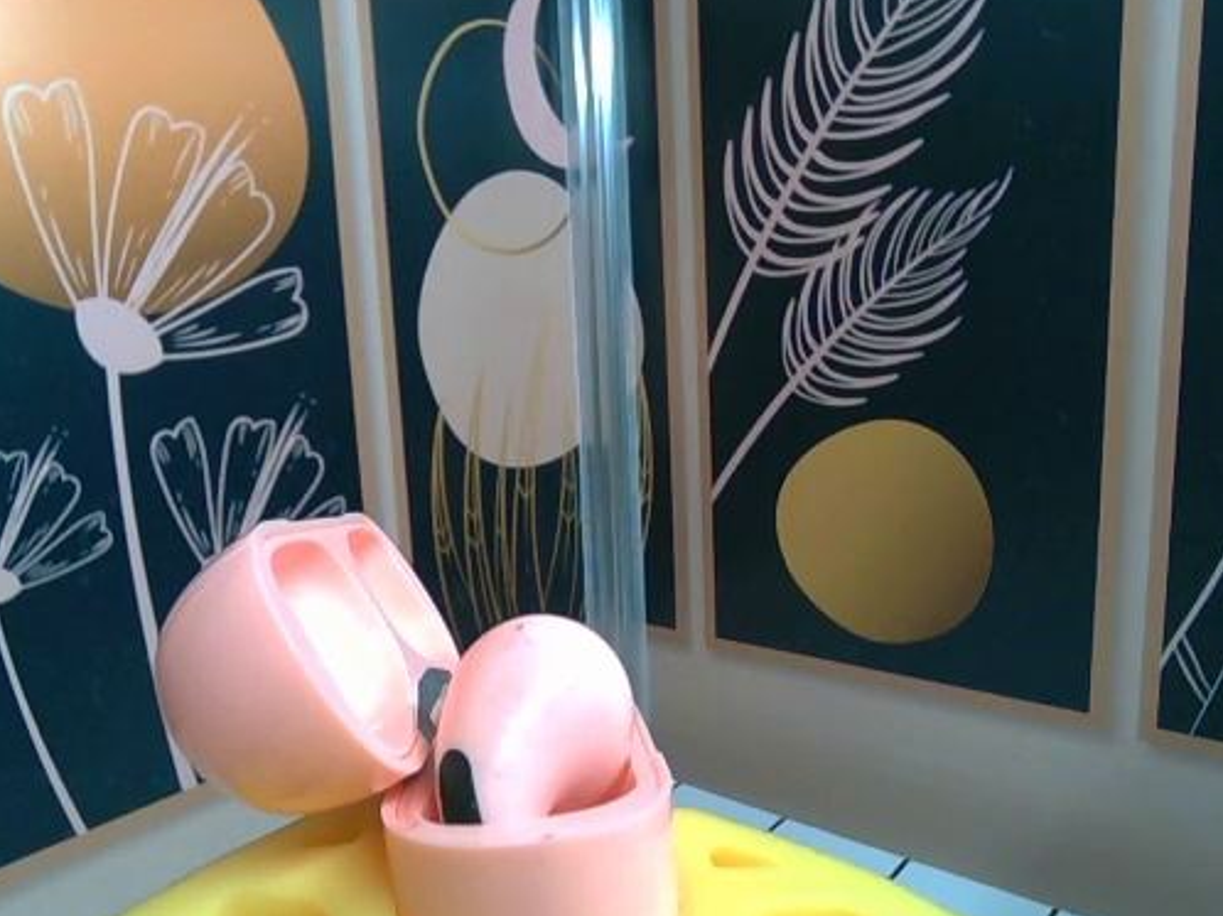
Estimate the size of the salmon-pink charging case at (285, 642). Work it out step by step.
Real size ≈ 2.2 cm
Endpoints: (226, 554), (383, 789)
Size in pixels = √((383 - 226)² + (789 - 554)²) = 283 px
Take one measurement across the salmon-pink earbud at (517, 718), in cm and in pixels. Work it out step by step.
Real size ≈ 1.6 cm
Endpoints: (436, 730), (633, 703)
Size in pixels = √((633 - 436)² + (730 - 703)²) = 199 px
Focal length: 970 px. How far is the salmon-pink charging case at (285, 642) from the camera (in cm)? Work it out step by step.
Depth = focal length · real size / size in pixels = 970 · 2.2 / 283 = 7.5 cm
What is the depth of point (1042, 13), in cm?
62.5
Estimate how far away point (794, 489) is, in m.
0.811
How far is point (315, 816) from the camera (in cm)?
8.1
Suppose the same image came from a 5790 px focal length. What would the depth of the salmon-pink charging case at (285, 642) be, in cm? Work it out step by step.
Depth = focal length · real size / size in pixels = 5790 · 2.2 / 283 = 45.0 cm
